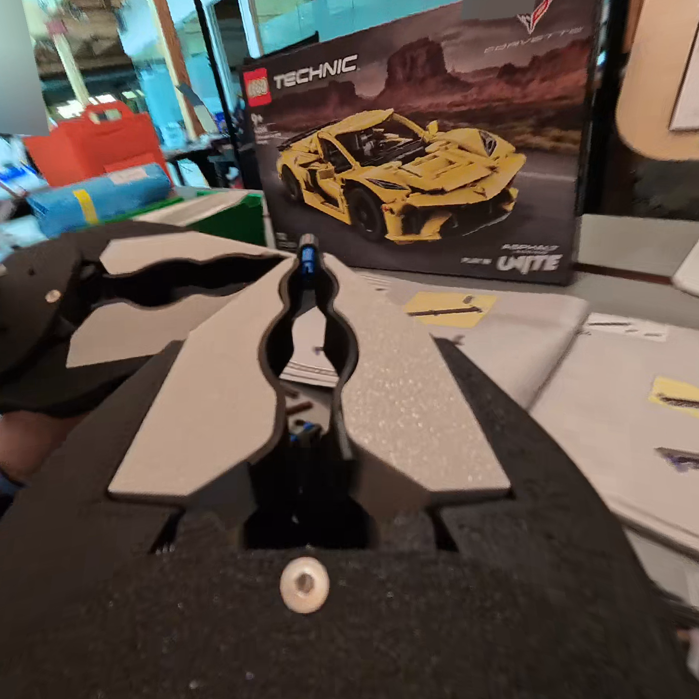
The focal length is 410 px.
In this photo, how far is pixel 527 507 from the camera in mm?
68

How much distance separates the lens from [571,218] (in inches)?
15.10

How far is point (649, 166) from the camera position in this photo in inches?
111.03

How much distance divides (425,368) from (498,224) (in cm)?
37.6

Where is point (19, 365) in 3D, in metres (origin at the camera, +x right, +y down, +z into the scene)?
(-0.125, 0.006, 0.145)

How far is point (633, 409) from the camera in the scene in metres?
0.276

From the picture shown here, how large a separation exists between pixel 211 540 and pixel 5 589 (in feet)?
0.086

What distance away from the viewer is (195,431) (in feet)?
0.241

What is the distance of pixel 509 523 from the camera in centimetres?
6.5

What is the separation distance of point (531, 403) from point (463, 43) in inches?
12.27

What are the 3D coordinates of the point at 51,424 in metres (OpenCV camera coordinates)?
(-0.144, 0.035, 0.189)

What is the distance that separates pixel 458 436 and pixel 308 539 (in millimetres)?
180

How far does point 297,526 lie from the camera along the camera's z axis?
236 mm

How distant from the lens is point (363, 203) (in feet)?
1.576

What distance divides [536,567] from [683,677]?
0.016 metres

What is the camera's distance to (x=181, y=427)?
7.4 cm

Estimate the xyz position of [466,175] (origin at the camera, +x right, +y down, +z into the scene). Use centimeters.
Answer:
(11.6, -17.6, 40.5)

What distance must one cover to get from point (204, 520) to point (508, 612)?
0.041 meters
